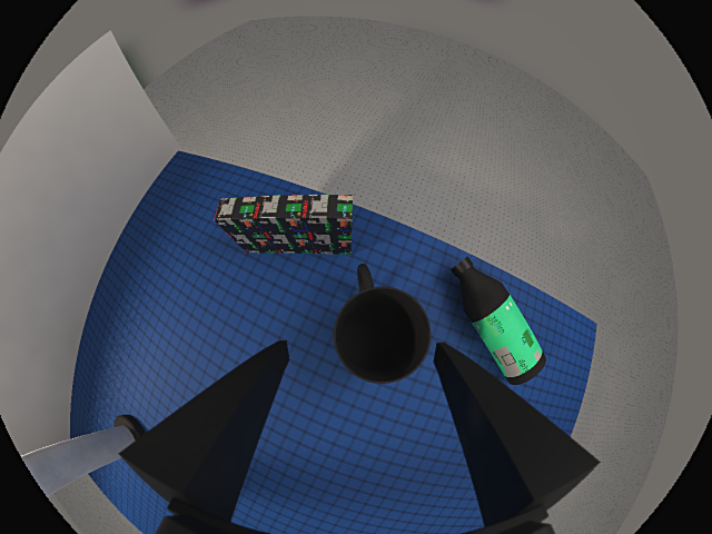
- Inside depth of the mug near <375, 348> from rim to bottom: 0.09 metres
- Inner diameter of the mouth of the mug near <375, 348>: 0.09 metres
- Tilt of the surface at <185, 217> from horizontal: 0 deg
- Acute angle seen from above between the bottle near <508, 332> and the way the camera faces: 38 deg
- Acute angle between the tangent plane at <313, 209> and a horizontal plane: 0 deg
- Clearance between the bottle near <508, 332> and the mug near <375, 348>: 0.08 metres
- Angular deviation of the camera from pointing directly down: 18 deg
